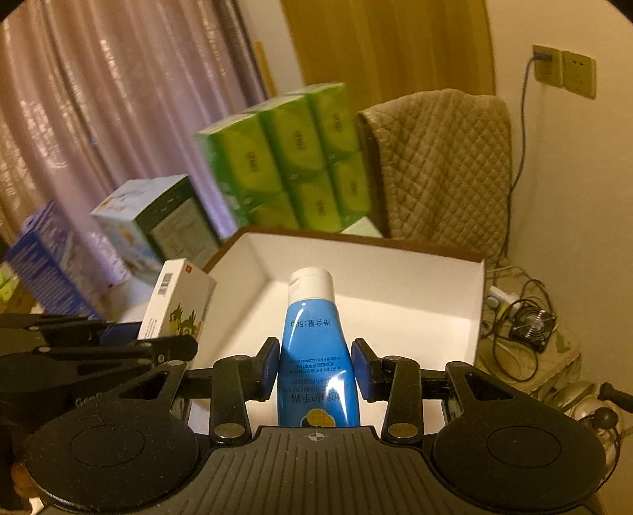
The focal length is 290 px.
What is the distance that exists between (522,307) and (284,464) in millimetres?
797

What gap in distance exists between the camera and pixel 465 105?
527 millimetres

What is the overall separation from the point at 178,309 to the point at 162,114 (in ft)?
4.29

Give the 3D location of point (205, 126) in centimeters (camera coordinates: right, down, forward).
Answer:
(-50.3, -67.2, 115.4)

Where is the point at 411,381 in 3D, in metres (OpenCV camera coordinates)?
(0.028, 0.031, 0.078)

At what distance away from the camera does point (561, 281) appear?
0.59m

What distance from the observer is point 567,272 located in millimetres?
557

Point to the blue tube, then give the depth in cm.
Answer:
[315,349], 13.2 cm

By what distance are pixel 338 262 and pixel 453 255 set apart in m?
0.15

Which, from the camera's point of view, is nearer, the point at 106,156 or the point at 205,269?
the point at 205,269

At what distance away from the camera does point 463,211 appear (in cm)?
67.7

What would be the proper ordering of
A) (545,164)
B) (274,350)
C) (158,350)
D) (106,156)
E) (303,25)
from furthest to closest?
1. (106,156)
2. (545,164)
3. (303,25)
4. (158,350)
5. (274,350)

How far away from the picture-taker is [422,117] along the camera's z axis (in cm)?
52.8

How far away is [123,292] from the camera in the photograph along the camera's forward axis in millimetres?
594

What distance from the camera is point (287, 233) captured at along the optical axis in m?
0.40

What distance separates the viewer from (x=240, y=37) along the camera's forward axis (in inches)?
36.33

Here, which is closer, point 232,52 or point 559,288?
point 559,288

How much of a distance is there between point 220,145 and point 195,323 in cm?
26.5
